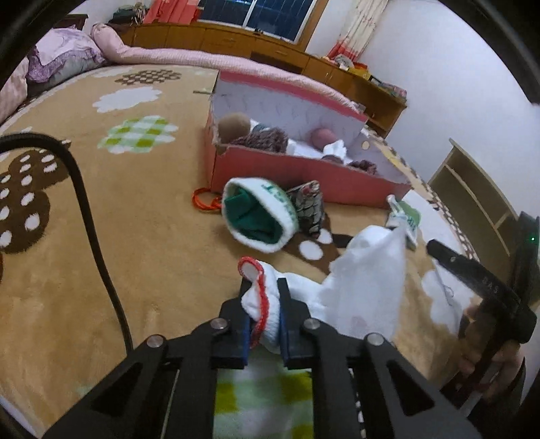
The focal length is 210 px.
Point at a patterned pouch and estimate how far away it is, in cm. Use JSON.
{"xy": [309, 206], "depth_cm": 16.7}
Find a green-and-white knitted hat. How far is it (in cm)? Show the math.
Pixel: (260, 216)
Edge pixels: (225, 184), (289, 240)
Apparent size = sqrt((289 - 225)^2 + (240 - 184)^2) = 85 px
Real size ≈ 5.8 cm
Distance = focal length * real size / apparent size = 210 * 5.8 / 85 = 14.3 cm
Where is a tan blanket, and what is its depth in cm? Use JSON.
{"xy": [152, 236], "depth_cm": 13.2}
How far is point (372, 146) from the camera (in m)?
0.312
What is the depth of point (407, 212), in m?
0.219
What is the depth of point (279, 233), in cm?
14.1
